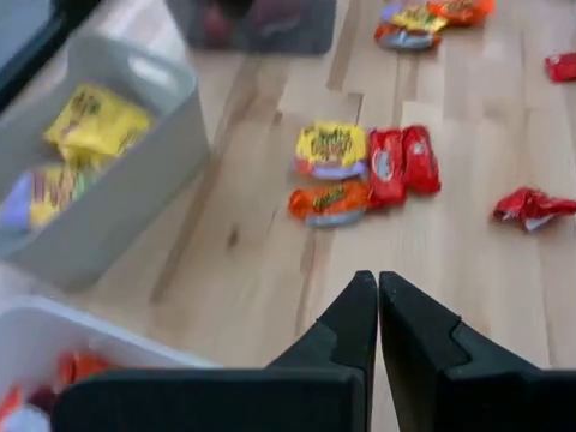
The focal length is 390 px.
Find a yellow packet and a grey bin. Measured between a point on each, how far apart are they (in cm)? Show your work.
Yellow packet: at (102, 124), depth ≈ 34.2 cm
Grey bin: at (67, 251), depth ≈ 26.6 cm
Offset across the image ≈ 10.9 cm
Depth offset = 34.2 − 26.6 = 7.6 cm
Distance = √(offset across the image² + depth offset²) = √(10.9² + 7.6²) = 13.3 cm
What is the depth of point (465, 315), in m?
0.300
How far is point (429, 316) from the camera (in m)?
0.076
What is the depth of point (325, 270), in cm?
31.7
